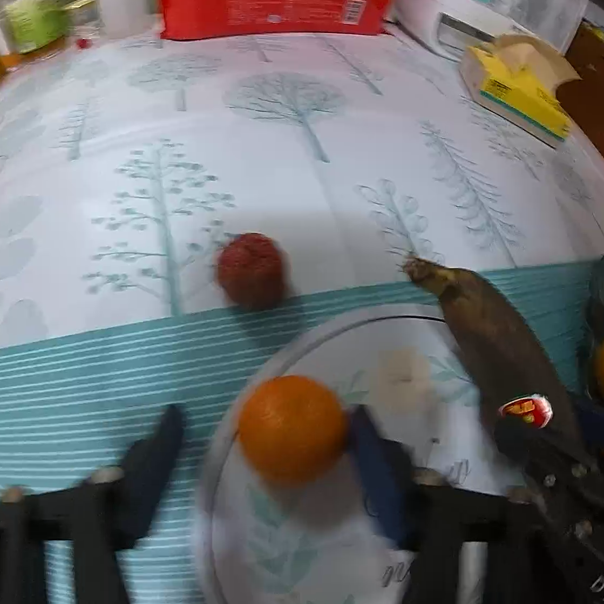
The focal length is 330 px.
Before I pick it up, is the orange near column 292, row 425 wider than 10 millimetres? yep
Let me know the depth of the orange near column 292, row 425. around 9.9 centimetres
